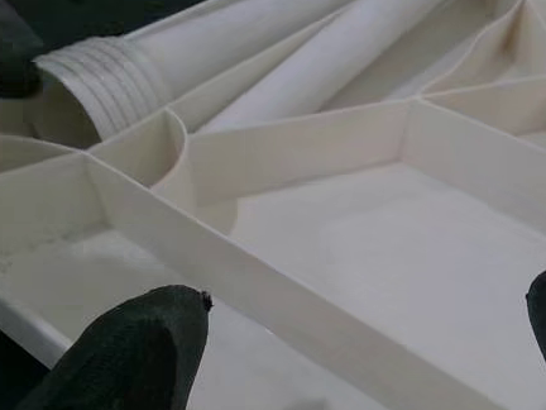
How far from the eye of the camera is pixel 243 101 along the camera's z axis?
226mm

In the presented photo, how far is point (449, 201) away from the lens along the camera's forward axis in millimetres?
219

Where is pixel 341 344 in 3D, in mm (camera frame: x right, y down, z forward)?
(22, 44, 158)

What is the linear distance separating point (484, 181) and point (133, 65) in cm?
15.4

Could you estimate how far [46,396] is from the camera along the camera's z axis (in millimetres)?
64

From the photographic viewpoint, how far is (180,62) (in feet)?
0.752

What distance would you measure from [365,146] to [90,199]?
0.381 feet

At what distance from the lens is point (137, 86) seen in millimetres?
213

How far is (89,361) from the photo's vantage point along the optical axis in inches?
2.70

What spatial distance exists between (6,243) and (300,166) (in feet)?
0.377

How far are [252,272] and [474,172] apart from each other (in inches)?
4.45

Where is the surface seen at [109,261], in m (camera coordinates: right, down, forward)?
(-0.060, 0.021, 0.194)

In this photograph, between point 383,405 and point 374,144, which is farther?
point 374,144

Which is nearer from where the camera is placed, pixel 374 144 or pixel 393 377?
pixel 393 377

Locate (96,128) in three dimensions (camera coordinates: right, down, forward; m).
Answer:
(-0.066, -0.028, 0.203)

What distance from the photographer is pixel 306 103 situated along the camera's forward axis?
234 millimetres

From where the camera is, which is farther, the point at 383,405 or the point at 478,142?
the point at 478,142

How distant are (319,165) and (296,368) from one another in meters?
0.095

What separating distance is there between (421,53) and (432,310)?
0.175 m

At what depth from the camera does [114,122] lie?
204 mm

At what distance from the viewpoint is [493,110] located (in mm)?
239
